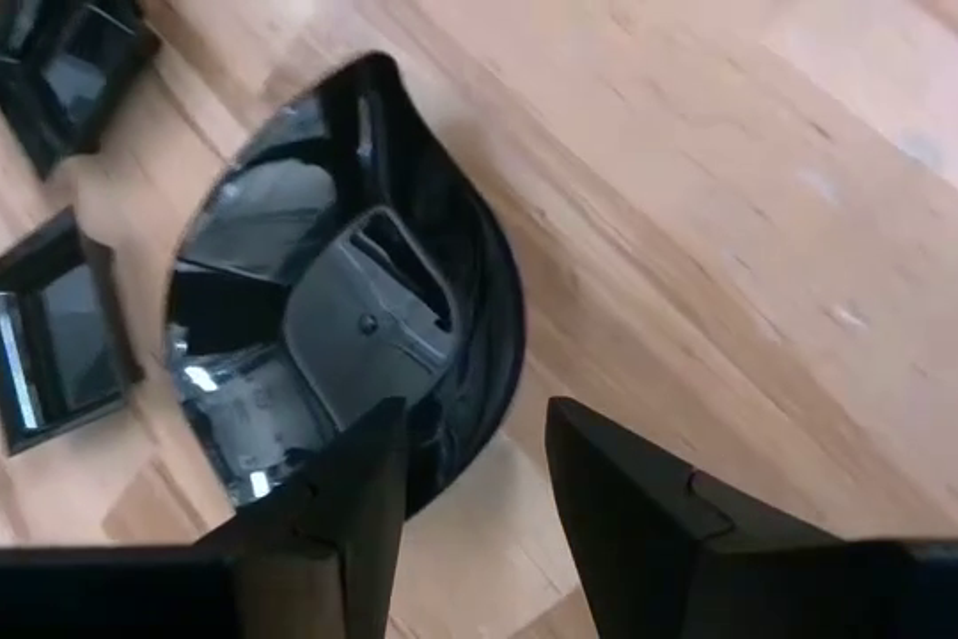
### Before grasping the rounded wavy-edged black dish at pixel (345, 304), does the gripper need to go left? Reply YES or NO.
YES

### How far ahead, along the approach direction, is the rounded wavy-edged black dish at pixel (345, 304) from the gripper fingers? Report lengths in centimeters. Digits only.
3.8

